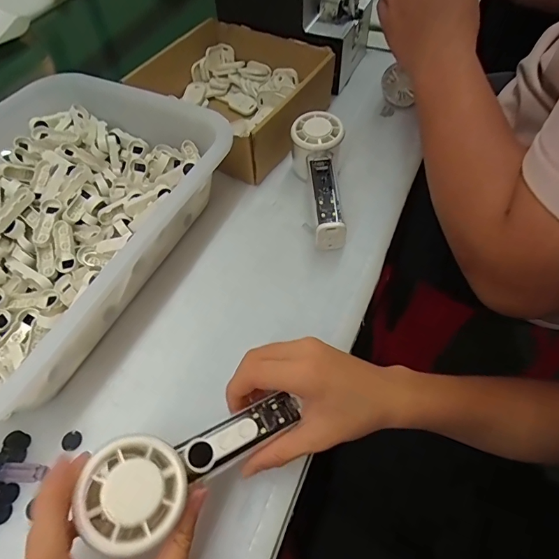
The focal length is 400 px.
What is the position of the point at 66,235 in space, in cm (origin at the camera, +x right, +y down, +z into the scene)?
(-20.3, -4.2, 38.0)

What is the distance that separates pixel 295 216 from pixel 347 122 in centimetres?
18.7

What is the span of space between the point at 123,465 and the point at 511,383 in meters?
0.311

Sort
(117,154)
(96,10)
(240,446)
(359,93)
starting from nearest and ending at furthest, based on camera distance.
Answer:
1. (240,446)
2. (117,154)
3. (359,93)
4. (96,10)

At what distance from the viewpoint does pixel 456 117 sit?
0.368m

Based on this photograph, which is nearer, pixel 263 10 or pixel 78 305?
pixel 78 305

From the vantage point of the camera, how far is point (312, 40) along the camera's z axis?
0.491 meters

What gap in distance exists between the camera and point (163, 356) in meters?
0.356

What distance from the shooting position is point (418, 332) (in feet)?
3.111

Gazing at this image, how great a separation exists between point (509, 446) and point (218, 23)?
59.2cm

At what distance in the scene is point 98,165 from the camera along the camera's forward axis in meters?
0.446

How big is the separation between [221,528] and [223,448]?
6.8 cm

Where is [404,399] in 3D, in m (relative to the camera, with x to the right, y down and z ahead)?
(0.091, 0.087, 0.287)

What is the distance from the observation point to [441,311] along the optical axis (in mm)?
898

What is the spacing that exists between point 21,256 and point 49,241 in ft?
0.091

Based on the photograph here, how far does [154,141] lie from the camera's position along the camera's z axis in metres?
0.454

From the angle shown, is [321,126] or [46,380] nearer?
[46,380]

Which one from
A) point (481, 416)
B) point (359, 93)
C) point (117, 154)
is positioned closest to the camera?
point (481, 416)

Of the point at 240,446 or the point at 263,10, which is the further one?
the point at 263,10

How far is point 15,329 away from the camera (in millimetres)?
342

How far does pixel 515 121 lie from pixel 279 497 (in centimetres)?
43.5

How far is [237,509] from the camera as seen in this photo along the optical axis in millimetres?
280

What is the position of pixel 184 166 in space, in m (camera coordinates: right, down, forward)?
(-0.096, -0.113, 0.399)
